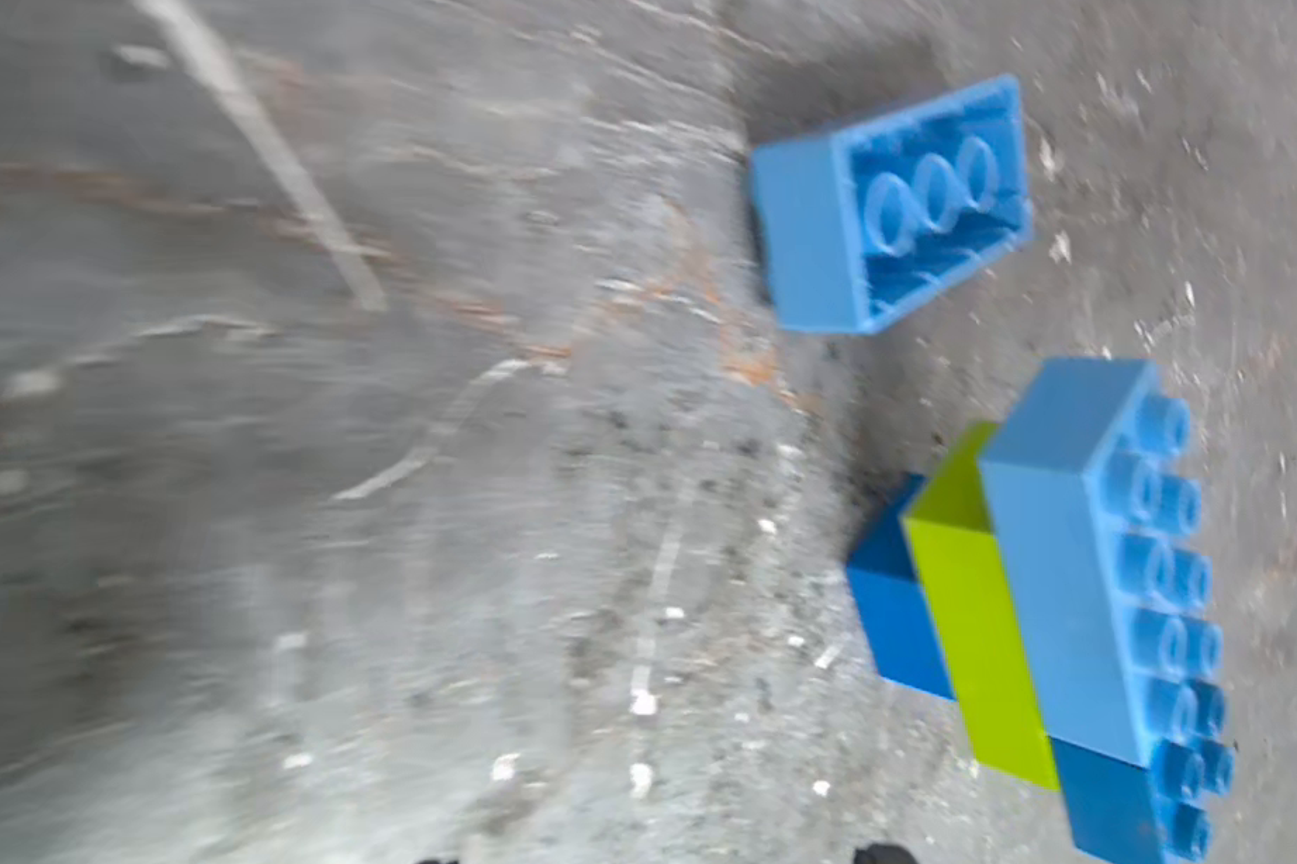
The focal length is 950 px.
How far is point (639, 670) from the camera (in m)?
0.161
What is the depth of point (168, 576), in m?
0.109
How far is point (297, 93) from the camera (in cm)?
11.6
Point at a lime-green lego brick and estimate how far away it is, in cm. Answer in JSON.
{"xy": [947, 522], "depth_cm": 17.5}
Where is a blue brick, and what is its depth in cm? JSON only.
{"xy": [891, 200], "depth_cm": 17.0}
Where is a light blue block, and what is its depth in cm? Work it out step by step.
Position in the image: (1097, 511)
Edge pixels: (1071, 359), (1137, 766)
Span in the image = √((1137 − 1071)² + (766 − 359)²) = 412 px
Real span ≈ 7.0 cm
Depth = focal length × real span ÷ span in the image = 950 × 7.0 ÷ 412 = 16.1 cm
